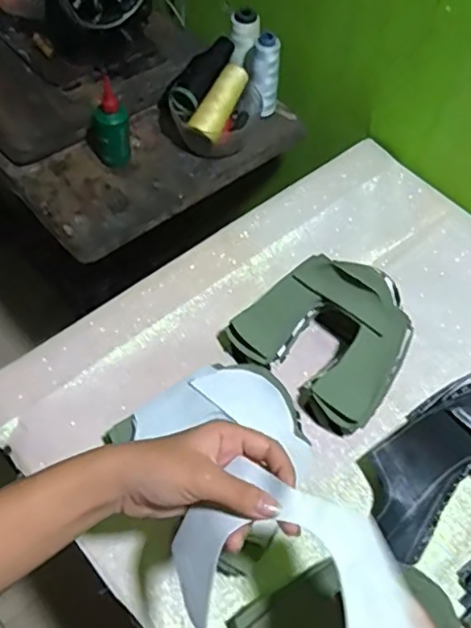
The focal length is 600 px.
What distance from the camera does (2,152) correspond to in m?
0.789

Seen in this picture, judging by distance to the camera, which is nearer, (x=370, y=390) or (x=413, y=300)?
(x=370, y=390)

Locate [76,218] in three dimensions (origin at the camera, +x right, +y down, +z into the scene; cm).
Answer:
(-19.6, -11.8, 73.5)

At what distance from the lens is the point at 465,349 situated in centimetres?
66.1

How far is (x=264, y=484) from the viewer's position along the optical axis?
37.9cm

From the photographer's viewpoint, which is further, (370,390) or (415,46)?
(415,46)

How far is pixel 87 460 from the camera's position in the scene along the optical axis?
0.375m

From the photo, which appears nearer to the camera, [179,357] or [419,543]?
[419,543]

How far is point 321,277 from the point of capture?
0.607m

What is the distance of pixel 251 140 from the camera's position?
2.706 feet

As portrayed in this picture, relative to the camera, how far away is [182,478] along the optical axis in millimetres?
373

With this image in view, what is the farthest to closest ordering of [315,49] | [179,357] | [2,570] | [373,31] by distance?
1. [315,49]
2. [373,31]
3. [179,357]
4. [2,570]

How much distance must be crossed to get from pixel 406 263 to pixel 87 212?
0.398 m

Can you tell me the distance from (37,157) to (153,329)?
31.3cm

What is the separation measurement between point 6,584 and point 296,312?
37.2cm

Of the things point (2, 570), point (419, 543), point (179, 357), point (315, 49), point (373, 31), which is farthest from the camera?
point (315, 49)

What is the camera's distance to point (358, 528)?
1.252 ft

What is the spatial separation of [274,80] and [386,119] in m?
0.161

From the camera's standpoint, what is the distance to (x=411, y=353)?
65.5 centimetres

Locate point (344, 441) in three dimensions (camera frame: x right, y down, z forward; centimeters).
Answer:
(10.9, 12.8, 59.9)

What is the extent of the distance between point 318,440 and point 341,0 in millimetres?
543

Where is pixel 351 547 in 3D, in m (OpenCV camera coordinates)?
(0.072, 0.145, 0.372)

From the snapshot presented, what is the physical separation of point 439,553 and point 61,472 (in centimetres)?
35.1
